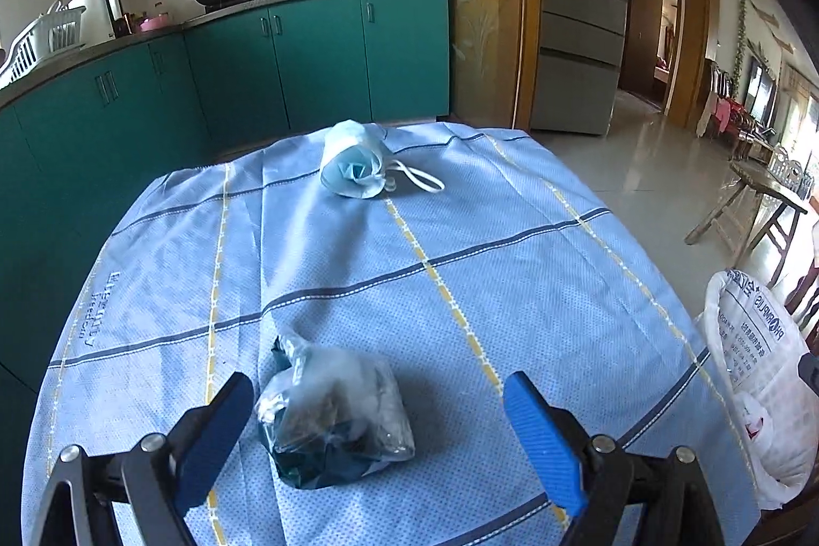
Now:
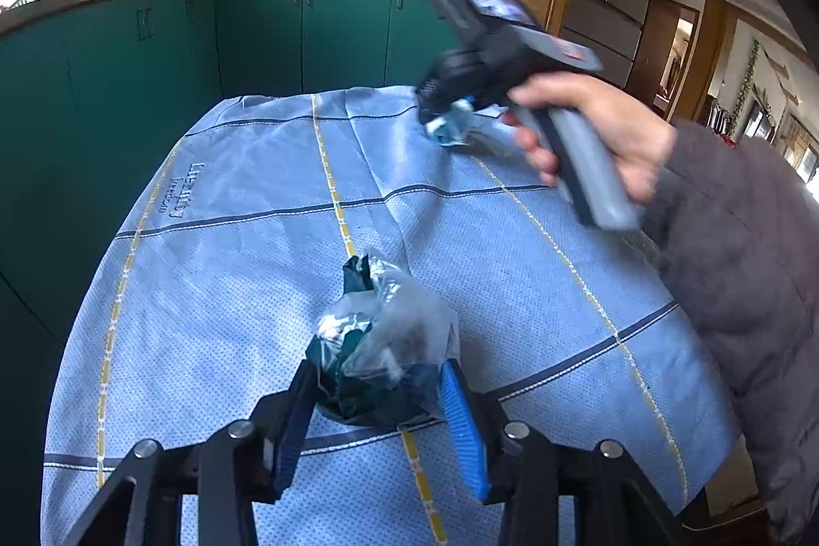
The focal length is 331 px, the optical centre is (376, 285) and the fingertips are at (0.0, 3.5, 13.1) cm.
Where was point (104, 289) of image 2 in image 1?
[42, 420]
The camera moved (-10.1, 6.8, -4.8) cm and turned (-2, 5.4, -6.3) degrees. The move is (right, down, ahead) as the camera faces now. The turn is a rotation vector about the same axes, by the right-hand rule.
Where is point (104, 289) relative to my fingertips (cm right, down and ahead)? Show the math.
Same point in image 1: (42, 420)
Lens distortion: too large to triangulate
Depth ≈ 16.3 cm
Right of the camera ≈ -17.9 cm
Down from the camera ≈ 0.3 cm
Offset = (right, down, depth) - fingertips = (-17.9, 0.3, 16.3) - (0.0, 3.5, 13.1) = (-17.9, -3.2, 3.2) cm
If I closed now, would that point be between the fingertips? no
